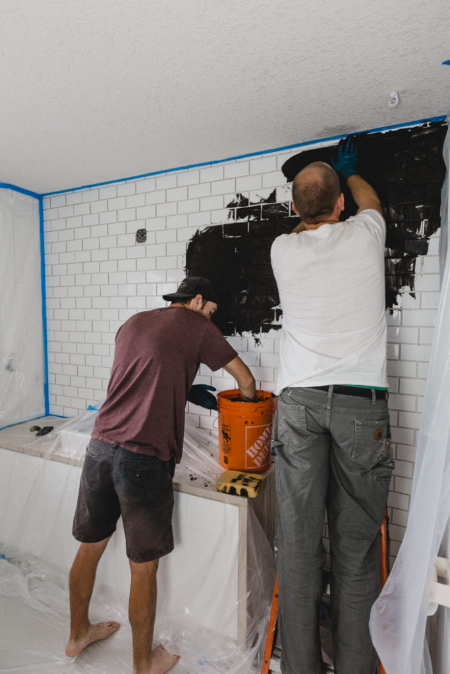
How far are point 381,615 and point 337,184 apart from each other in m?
1.62

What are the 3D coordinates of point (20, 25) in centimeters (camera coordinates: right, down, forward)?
(-70, -106, 134)

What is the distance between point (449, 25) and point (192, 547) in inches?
96.4

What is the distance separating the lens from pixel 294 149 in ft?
7.58

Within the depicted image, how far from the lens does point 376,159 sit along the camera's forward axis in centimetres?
210

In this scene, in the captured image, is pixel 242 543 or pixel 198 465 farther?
pixel 198 465

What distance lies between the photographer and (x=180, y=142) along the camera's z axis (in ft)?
7.51

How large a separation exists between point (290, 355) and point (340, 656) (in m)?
1.22

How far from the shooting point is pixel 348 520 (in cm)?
156

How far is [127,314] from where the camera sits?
297 centimetres

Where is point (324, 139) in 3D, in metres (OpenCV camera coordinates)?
(0.56, -1.12, 2.22)

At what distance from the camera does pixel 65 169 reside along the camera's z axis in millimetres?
2730

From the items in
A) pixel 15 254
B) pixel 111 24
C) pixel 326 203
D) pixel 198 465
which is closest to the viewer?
pixel 111 24

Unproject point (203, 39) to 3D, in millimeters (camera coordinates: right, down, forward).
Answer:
(-78, -1064, 1404)

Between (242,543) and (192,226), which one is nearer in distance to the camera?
(242,543)

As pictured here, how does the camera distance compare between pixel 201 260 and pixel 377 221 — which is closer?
pixel 377 221

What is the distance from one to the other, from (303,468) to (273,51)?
5.27 ft

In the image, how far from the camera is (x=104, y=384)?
3.12 m

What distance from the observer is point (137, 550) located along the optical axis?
70.6 inches

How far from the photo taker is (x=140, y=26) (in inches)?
52.7

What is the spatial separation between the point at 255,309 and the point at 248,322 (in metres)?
0.09

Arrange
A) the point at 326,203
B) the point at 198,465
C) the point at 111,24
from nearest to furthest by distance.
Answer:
the point at 111,24 < the point at 326,203 < the point at 198,465

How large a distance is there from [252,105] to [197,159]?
74 centimetres
